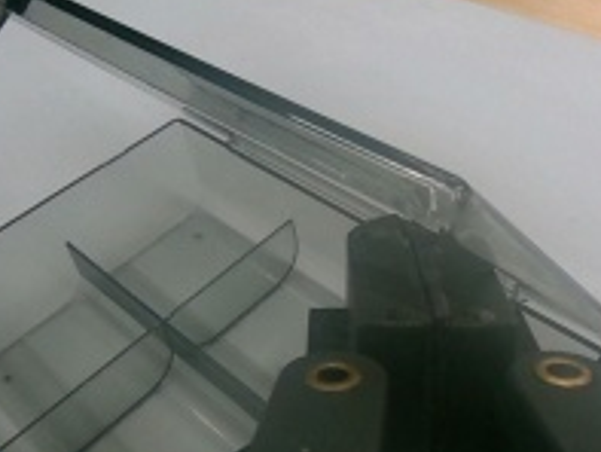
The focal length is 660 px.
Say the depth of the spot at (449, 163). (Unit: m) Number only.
0.294
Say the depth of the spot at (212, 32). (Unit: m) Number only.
0.412
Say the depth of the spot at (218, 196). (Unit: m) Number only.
0.286
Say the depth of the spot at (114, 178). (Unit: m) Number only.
0.255
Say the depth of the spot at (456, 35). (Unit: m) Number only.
0.373
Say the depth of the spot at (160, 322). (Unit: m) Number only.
0.218
